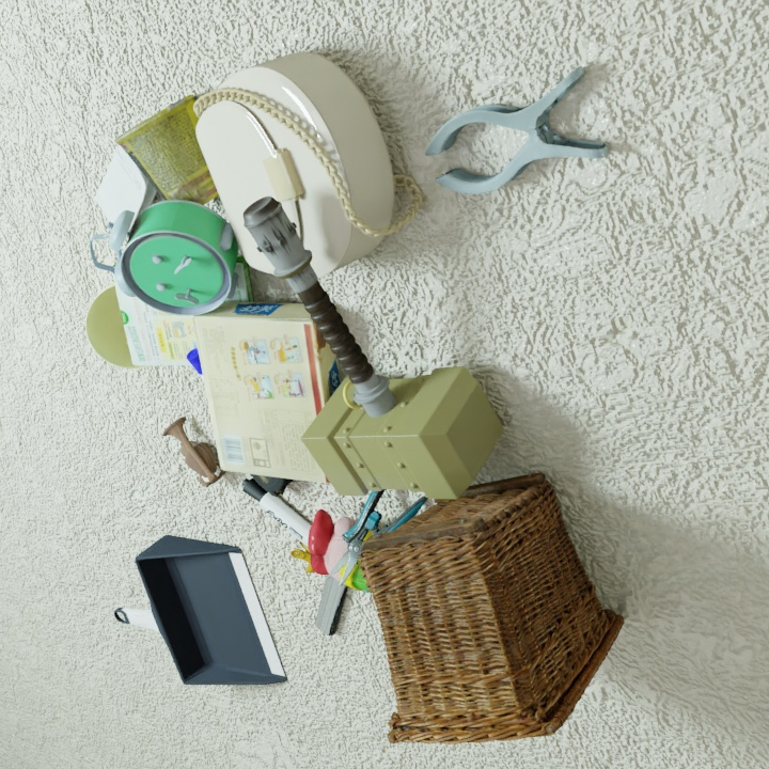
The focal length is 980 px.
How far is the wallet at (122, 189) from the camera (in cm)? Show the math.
Opposite edges: (113, 153), (154, 200)
True span across the view ~ 7.6 cm
Apparent span = sqrt((154 - 113)**2 + (200 - 153)**2) = 62 px
Distance = focal length * true span / apparent span = 980 * 7.6 / 62 = 120.1 cm
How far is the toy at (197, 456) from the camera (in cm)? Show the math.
Opposite edges: (173, 422), (218, 480)
True span across the view ~ 10.0 cm
Apparent span = sqrt((218 - 173)**2 + (480 - 422)**2) = 73 px
Distance = focal length * true span / apparent span = 980 * 10.0 / 73 = 134.2 cm
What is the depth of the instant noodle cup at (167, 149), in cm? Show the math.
Opposite edges: (153, 115), (206, 203)
True span across the view ~ 11.3 cm
Apparent span = sqrt((206 - 153)**2 + (203 - 115)**2) = 103 px
Distance = focal length * true span / apparent span = 980 * 11.3 / 103 = 107.5 cm
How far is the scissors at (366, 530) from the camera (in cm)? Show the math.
Opposite edges: (422, 496), (359, 590)
True span across the view ~ 13.0 cm
Apparent span = sqrt((422 - 359)**2 + (590 - 496)**2) = 113 px
Distance = focal length * true span / apparent span = 980 * 13.0 / 113 = 112.7 cm
